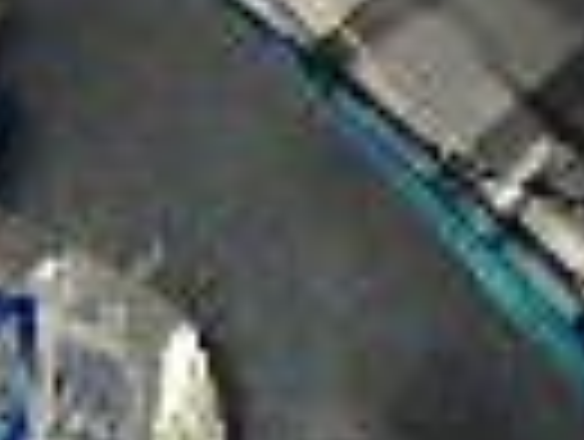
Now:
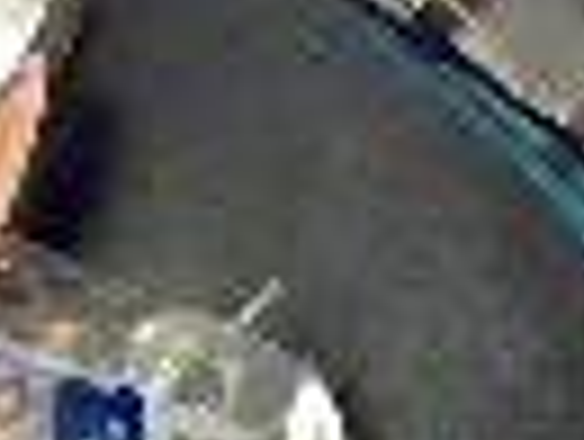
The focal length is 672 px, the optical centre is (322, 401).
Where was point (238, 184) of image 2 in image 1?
[132, 173]
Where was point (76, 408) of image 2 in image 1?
out of view
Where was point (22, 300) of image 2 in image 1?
out of view
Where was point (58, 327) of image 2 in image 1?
out of view
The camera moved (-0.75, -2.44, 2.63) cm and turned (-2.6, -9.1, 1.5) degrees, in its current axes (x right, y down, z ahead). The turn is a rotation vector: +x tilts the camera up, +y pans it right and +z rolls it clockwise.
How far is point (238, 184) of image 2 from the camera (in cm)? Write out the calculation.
Same point in image 1: (132, 173)
Lens distortion: too large to triangulate
Depth by eye ≈ 24.9 cm
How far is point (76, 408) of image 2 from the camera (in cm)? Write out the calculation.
Same point in image 1: out of view, so can't triangulate
Depth by eye ≈ 10.6 cm
